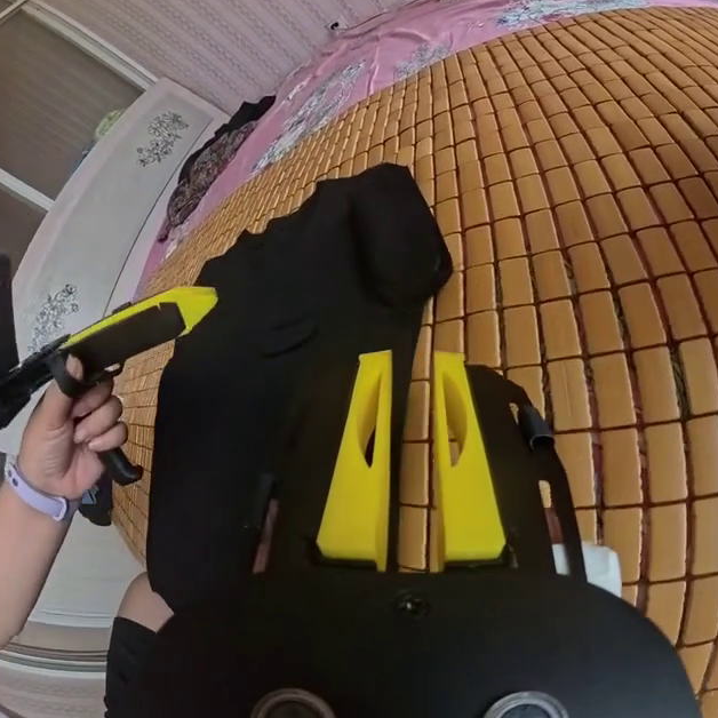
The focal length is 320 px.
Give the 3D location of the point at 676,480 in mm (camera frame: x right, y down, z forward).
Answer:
(131, 54, 85)

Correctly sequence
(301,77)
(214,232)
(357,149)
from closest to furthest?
(357,149), (214,232), (301,77)

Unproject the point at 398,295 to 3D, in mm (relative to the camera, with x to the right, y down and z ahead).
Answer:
(25, -42, 206)

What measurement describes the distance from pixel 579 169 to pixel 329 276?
0.697 feet

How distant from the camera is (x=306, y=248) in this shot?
1.018ft

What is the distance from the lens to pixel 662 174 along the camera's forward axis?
4.64 inches

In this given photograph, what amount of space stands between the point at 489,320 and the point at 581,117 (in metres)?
0.194

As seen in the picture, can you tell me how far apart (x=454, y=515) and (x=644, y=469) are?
108 mm

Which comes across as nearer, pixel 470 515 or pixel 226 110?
pixel 470 515

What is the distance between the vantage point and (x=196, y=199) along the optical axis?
89.8cm

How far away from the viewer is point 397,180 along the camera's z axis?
243mm

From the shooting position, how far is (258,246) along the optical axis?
39.7cm

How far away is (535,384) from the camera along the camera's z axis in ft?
0.462

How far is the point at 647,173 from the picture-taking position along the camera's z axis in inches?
4.93

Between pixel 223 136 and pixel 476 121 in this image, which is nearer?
pixel 476 121

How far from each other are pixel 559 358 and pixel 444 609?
0.135m

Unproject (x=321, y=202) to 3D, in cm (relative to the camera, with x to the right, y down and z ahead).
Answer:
(-4.4, -16.5, 32.0)

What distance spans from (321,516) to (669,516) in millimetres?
141

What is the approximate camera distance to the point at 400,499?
0.557 ft

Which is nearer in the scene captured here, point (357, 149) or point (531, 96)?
point (531, 96)

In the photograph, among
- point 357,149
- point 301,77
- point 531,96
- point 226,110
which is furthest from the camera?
point 226,110

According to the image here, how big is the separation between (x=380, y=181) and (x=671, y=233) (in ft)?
0.734

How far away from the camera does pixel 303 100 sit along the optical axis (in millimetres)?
660
